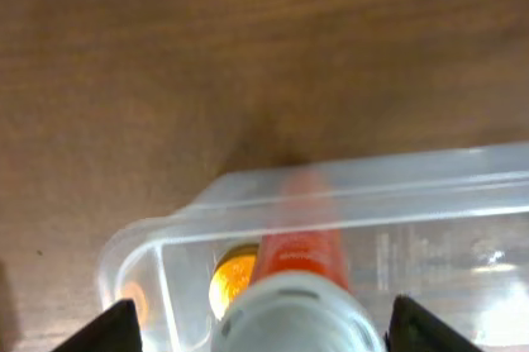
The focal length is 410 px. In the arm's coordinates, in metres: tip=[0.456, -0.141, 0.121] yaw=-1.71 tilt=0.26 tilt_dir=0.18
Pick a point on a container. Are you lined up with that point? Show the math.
Container: at (508, 231)
Spot straight below the gripper: (264, 319)
Error right in the picture ≈ 0.116 m
Error up in the picture ≈ -0.019 m, ignoring height (the point only appears above the landing spot because of the viewpoint)
Picture right, in the arm's axes = (cos(yaw), sin(yaw)) = (cos(-1.71), sin(-1.71)) = (-0.139, -0.990)
Picture up, in the arm's axes = (-sin(yaw), cos(yaw)) = (0.990, -0.139)
Move = error right × picture right + error up × picture up = 0.116 × (-0.139, -0.990) + (-0.019) × (0.990, -0.139) = (-0.035, -0.112) m
Target = tip + move = (0.456, -0.141) + (-0.035, -0.112) = (0.421, -0.253) m
Distance to move = √((-0.035)² + (-0.112)²) = 0.117 m
Lined up (within 0.02 m)? 0.117 ≥ 0.02, so no
